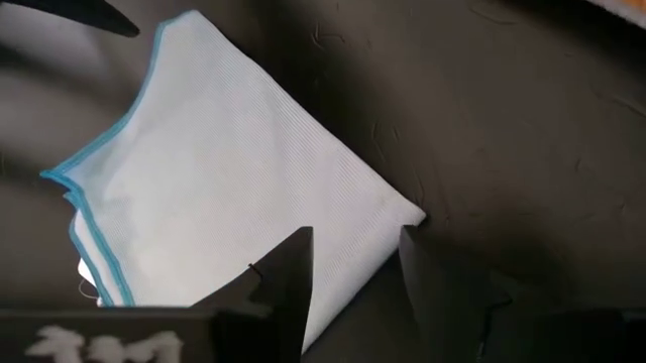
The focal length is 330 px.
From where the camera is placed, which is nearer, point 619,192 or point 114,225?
point 619,192

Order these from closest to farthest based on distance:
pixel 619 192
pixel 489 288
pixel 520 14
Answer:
1. pixel 489 288
2. pixel 619 192
3. pixel 520 14

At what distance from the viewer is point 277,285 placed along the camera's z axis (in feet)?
0.213

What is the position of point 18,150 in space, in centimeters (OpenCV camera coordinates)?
(-31.8, -3.4, 33.7)

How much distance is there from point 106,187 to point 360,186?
0.690ft

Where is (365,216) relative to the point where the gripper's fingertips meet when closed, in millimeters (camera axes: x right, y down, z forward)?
(9, -3, 42)

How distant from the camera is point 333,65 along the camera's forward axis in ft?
0.575

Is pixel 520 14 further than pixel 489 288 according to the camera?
Yes

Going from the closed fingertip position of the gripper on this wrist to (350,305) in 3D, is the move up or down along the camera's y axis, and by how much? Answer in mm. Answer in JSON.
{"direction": "down", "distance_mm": 37}

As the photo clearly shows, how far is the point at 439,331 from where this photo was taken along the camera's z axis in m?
0.077

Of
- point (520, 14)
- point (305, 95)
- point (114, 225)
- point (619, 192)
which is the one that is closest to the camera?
point (619, 192)

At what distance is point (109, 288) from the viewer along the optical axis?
0.225 m

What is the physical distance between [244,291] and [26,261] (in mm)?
346

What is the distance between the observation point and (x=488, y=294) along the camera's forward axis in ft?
0.201

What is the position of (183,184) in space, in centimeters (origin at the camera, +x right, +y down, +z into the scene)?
(-9.2, 0.0, 21.3)

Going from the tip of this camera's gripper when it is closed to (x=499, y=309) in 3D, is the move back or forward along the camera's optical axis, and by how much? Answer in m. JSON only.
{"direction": "back", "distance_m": 0.053}

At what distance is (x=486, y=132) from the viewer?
0.134 meters

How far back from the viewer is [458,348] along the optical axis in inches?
2.70

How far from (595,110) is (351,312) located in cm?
12.5

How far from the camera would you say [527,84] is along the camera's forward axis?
0.130 m

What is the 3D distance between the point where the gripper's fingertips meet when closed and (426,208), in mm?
46

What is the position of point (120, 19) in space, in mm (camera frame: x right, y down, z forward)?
(-112, -90, 178)

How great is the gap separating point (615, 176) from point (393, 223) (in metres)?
0.080

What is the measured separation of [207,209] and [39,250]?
20.3cm

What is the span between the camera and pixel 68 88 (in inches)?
12.30

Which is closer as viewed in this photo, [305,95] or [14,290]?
[305,95]
